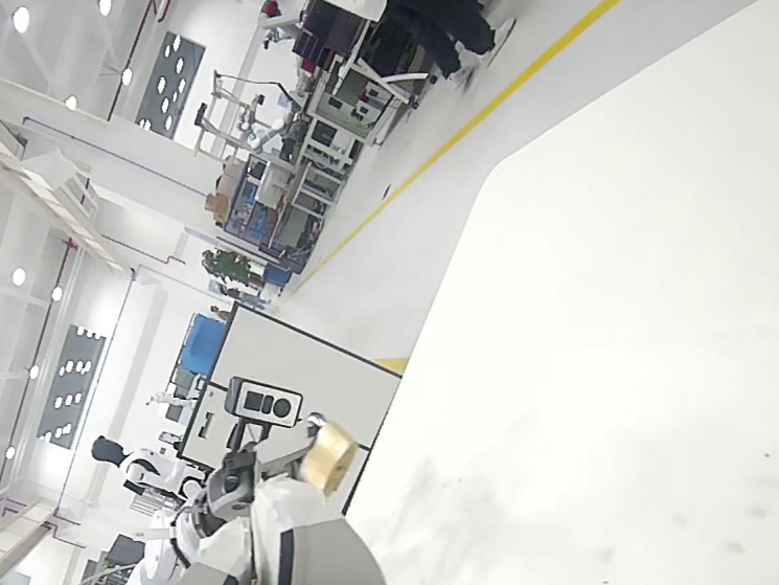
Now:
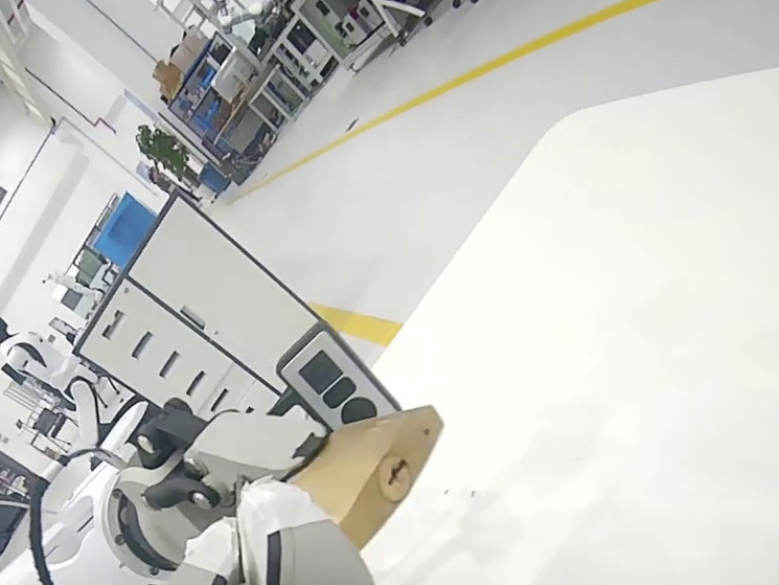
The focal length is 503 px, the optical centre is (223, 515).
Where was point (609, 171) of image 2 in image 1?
[523, 209]
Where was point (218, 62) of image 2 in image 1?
[257, 178]
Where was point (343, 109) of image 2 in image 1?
[376, 180]
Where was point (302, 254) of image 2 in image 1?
[368, 316]
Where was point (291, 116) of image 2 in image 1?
[332, 201]
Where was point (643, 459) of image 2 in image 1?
[556, 425]
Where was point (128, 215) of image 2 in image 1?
[203, 331]
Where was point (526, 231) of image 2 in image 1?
[477, 272]
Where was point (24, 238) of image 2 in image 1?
[125, 371]
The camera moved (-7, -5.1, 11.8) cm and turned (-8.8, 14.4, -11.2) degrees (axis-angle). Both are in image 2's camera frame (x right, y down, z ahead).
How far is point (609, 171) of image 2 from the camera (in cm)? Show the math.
In image 1: (523, 209)
Lens distortion: too large to triangulate
Estimated depth: about 36.6 cm
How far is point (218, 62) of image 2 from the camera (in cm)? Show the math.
In image 1: (257, 178)
Lens distortion: too large to triangulate
Estimated depth: about 432.7 cm
